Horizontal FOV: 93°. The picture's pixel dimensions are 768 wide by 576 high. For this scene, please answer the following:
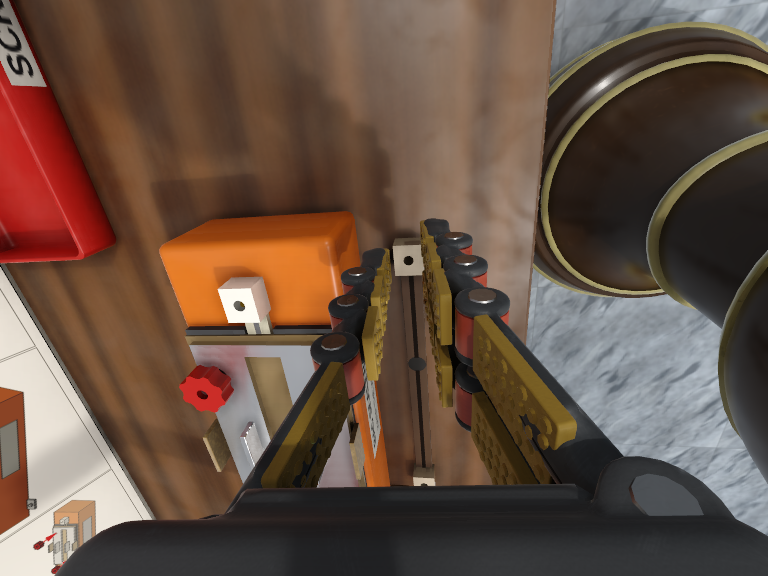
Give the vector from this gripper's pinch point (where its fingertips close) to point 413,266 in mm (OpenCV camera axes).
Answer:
(8, -10, 58)

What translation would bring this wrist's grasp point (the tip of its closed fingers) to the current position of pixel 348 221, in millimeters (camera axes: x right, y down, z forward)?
(-31, -35, 46)

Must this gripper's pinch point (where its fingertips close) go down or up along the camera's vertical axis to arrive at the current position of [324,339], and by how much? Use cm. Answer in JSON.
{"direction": "down", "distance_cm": 1.9}

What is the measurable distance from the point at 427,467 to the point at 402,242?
0.690 ft

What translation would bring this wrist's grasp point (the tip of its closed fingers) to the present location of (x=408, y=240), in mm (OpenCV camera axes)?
(5, -26, 60)

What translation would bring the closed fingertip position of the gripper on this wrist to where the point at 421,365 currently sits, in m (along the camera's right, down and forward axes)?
(0.018, 0.061, 0.103)

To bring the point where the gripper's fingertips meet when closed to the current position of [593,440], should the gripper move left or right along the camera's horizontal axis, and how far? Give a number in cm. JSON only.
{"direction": "right", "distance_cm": 2.6}

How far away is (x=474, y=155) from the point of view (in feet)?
0.677

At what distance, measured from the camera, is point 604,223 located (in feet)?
2.057

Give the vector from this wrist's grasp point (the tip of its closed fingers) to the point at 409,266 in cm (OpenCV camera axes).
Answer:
(0.5, -1.0, 5.8)

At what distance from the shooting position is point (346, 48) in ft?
0.628

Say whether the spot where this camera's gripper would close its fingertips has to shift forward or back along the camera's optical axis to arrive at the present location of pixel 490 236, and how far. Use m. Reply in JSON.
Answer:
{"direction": "forward", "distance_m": 0.057}

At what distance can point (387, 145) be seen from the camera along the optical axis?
21.0 cm

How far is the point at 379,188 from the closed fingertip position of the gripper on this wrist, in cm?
7.9

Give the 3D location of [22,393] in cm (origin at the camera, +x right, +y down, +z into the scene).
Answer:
(-30.3, 8.9, 30.7)

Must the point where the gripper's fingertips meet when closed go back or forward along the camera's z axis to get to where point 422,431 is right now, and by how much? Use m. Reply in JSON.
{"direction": "forward", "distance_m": 0.133}

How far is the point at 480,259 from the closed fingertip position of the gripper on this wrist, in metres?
0.050

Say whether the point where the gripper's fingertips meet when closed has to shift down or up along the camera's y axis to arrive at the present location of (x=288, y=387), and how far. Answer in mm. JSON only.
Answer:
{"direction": "down", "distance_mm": 62}
